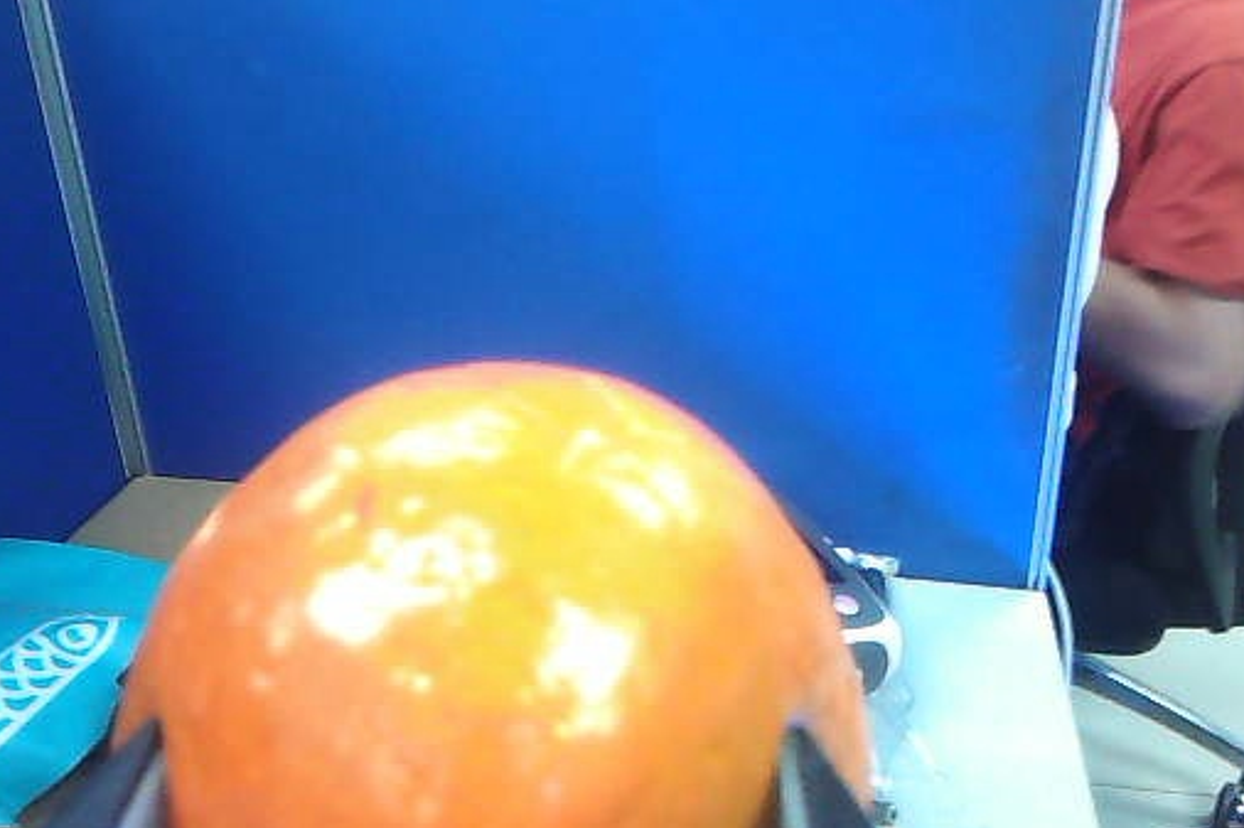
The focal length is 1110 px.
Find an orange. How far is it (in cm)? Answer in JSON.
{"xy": [502, 625], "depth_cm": 8.5}
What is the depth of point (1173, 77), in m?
0.938
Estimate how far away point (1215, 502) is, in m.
1.172
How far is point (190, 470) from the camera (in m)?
0.794
